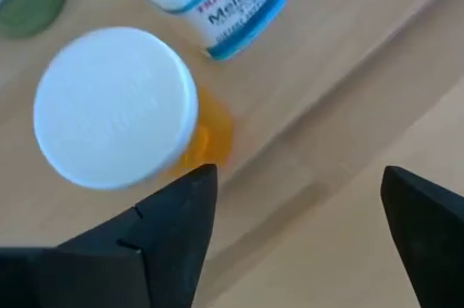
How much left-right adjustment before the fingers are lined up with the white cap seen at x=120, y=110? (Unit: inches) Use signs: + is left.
+1.9
